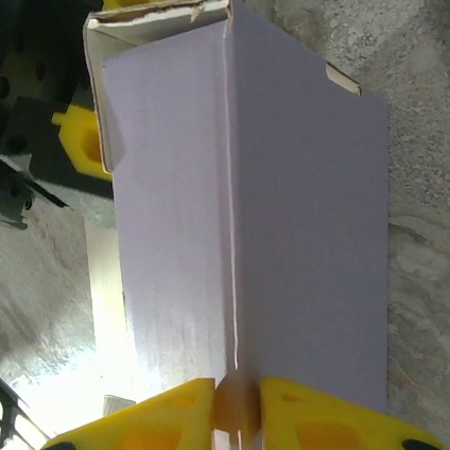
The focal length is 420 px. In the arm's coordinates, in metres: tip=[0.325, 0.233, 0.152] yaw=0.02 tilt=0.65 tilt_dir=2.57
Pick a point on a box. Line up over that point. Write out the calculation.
Box: pixel (244, 149)
Where the gripper would land: (240, 396)
Offset right in the picture ≈ 0.000 m
Offset up in the picture ≈ 0.056 m
Picture right, in the arm's axes = (cos(yaw), sin(yaw)) = (cos(0.02), sin(0.02)) = (1.000, 0.020)
Picture up, in the arm's axes = (-sin(yaw), cos(yaw)) = (-0.020, 1.000)
Move = offset right * picture right + offset up * picture up = 0.000 * (1.000, 0.020) + 0.056 * (-0.020, 1.000) = (-0.001, 0.056) m
Goal = tip + move = (0.325, 0.233) + (-0.001, 0.056) = (0.324, 0.289) m
Length of the move = sqrt((-0.001)^2 + 0.056^2) = 0.056 m
Lined up before moving (within 0.02 m)? 0.056 >= 0.02, so no
